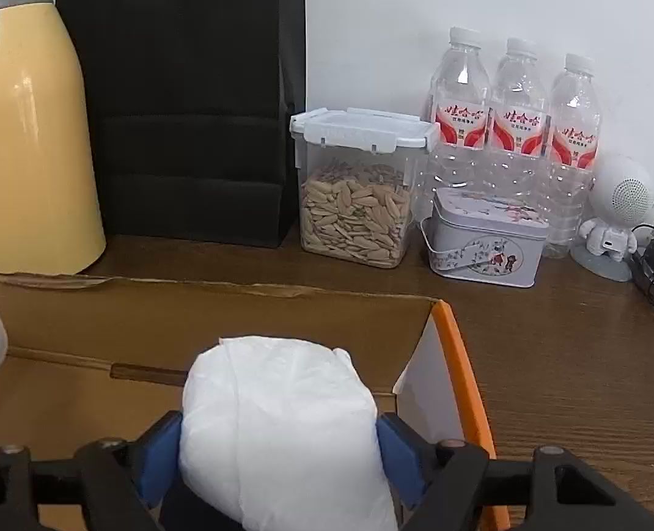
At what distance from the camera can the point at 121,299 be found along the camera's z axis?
9.50 inches

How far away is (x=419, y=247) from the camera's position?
44.3cm

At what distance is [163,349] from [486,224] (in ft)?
0.93

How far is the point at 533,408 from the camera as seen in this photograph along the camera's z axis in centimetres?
26.2

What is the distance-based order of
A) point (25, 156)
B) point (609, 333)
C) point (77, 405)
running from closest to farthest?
point (77, 405), point (25, 156), point (609, 333)

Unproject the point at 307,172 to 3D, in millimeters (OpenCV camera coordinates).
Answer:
(-16, -82, 394)

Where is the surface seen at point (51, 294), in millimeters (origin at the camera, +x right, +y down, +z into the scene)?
(-168, 14, 242)

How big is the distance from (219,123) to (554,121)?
13.18 inches

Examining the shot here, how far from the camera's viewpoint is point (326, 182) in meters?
0.39

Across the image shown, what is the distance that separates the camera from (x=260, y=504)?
110 millimetres

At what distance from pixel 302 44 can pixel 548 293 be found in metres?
0.34

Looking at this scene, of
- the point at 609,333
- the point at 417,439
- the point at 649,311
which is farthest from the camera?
the point at 649,311

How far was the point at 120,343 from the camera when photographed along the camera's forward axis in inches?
10.07

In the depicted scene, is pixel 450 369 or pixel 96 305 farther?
pixel 96 305

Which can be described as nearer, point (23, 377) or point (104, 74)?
point (23, 377)

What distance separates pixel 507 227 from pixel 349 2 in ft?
0.93

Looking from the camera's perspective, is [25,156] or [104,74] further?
[104,74]

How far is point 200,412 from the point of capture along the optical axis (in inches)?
4.84

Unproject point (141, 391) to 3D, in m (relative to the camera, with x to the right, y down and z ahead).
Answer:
(-0.111, 0.074, 0.249)

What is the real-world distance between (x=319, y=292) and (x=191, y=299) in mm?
70

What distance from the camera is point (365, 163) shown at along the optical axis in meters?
0.37

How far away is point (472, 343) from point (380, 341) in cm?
11.2

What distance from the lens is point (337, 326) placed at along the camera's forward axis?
9.53 inches
